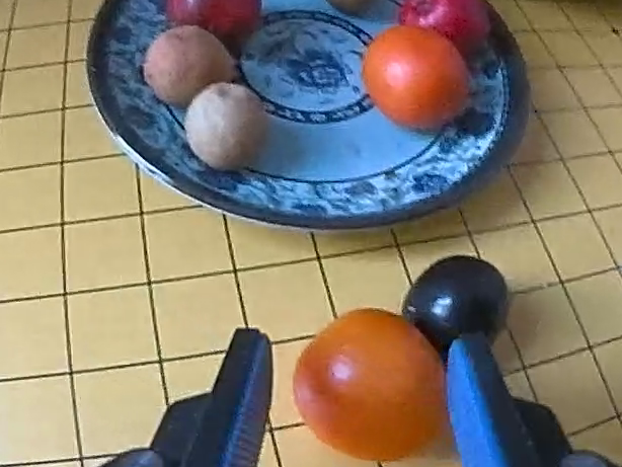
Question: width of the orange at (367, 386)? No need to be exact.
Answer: 3 cm.

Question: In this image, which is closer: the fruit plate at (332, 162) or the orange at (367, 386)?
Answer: The orange.

